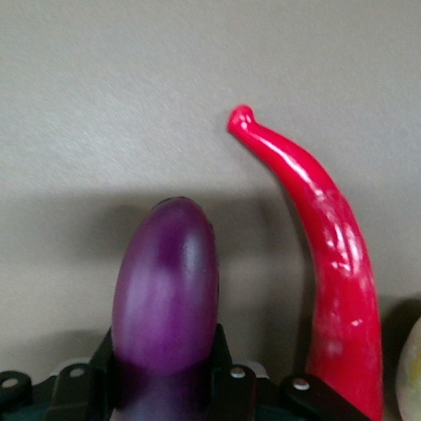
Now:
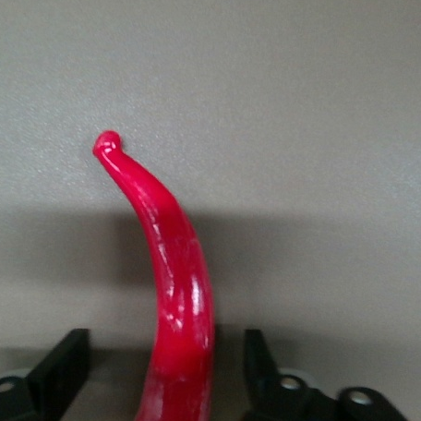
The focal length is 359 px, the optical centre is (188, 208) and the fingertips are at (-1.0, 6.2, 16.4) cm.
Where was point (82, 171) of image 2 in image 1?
[219, 147]
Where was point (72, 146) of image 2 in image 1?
[207, 124]
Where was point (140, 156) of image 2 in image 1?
[272, 125]
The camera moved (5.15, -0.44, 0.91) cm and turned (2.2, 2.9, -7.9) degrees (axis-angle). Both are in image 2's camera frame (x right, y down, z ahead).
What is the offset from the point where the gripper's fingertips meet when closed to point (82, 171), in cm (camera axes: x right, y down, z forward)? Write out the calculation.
In image 1: (219, 147)
Lens distortion: small
With the camera's turn undone = (219, 147) rotated by (-2.2, -2.9, 7.9) degrees = (208, 165)
Shift in x = 208 - 82 = 126 px
Pixels from centre = 208 - 188 = 20 px
Depth = (focal length * move right - pixels from centre * move ahead) / shift = (359 * 5.15 - 20 * 0.91) / 126 = (1848.85 - 18.2) / 126 = 1830.65 / 126 = 14.5 cm
Right of the camera = (x - centre x) * depth / focal length = (82 - 188) * 14.5 / 359 = -4.3 cm
Down from the camera = (y - centre y) * depth / focal length = (171 - 208) * 14.5 / 359 = -1.5 cm
From the fingertips = (right, down, depth) - fingertips = (-4.3, -1.5, 14.5) - (-1.0, 6.2, 16.4) = (-3.3, -7.7, -1.9) cm
Between the fingers? no
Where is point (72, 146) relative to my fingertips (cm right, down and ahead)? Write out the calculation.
In image 1: (207, 124)
Lens distortion: small
With the camera's turn undone = (207, 124) rotated by (-2.2, -2.9, 7.9) degrees = (199, 141)
Shift in x = 199 - 72 = 127 px
Pixels from centre = 199 - 188 = 11 px
Depth = (focal length * move right - pixels from centre * move ahead) / shift = (359 * 5.15 - 11 * 0.91) / 127 = (1848.85 - 10.01) / 127 = 1838.84 / 127 = 14.5 cm
Right of the camera = (x - centre x) * depth / focal length = (72 - 188) * 14.5 / 359 = -4.7 cm
Down from the camera = (y - centre y) * depth / focal length = (146 - 208) * 14.5 / 359 = -2.5 cm
From the fingertips = (right, down, depth) - fingertips = (-4.7, -2.5, 14.5) - (-1.0, 6.2, 16.4) = (-3.7, -8.7, -1.9) cm
Between the fingers? no
